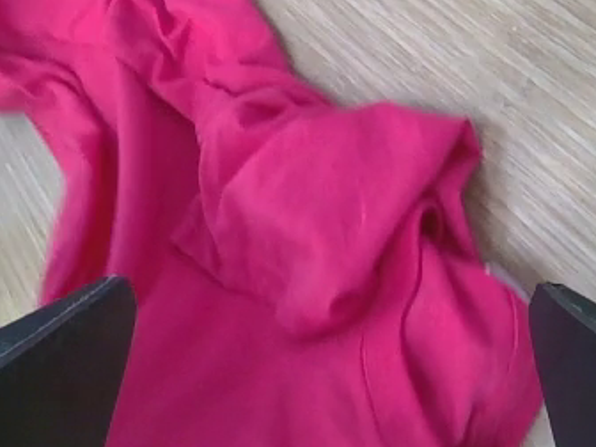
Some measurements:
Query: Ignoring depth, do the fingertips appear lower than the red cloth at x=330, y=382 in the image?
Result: No.
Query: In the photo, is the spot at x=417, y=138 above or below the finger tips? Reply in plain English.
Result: In the photo, the spot at x=417, y=138 is above the finger tips.
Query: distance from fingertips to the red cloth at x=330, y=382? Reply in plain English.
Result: The red cloth at x=330, y=382 is located 170 mm from the end effector's fingertips.
